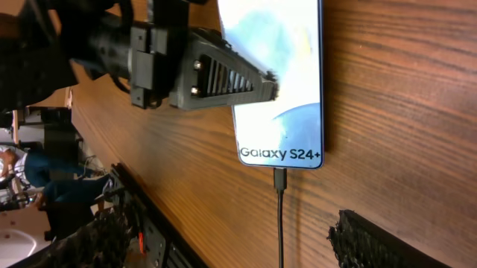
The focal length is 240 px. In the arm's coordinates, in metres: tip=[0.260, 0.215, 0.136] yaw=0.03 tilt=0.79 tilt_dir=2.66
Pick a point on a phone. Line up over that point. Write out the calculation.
Phone: at (272, 28)
Spot straight below the gripper: (351, 164)
Gap right in the image ≈ -0.046 m
Gap up in the image ≈ 0.108 m
Image right, in the arm's axes = (cos(yaw), sin(yaw)) = (cos(0.03), sin(0.03)) = (1.000, 0.030)
Image up, in the arm's axes = (-sin(yaw), cos(yaw)) = (-0.030, 1.000)
Move = gap right × image right + gap up × image up = -0.046 × (1.000, 0.030) + 0.108 × (-0.030, 1.000) = (-0.049, 0.107) m
Goal = tip + move = (0.260, 0.215) + (-0.049, 0.107) = (0.211, 0.322) m
Length of the move = √((-0.049)² + 0.107²) = 0.118 m
Lined up already (within 0.02 m)? 0.118 ≥ 0.02, so no
